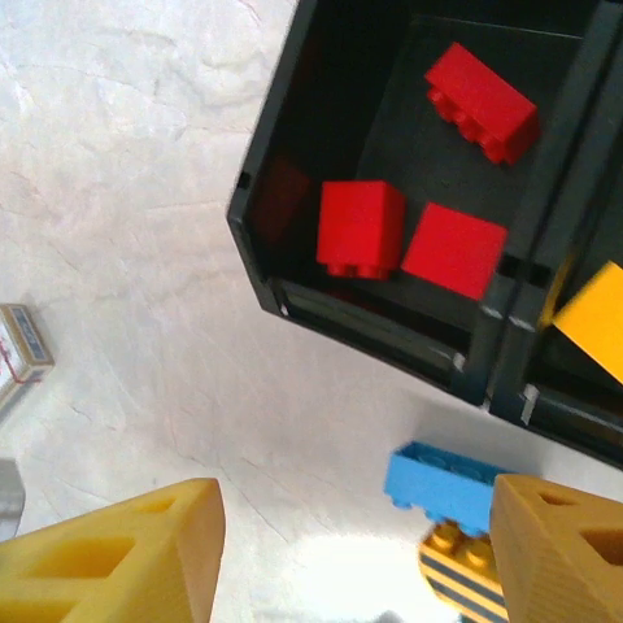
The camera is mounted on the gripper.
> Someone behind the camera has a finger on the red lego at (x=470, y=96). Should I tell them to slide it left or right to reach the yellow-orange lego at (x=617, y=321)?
Right
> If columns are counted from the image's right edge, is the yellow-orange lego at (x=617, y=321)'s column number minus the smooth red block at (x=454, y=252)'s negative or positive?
Negative
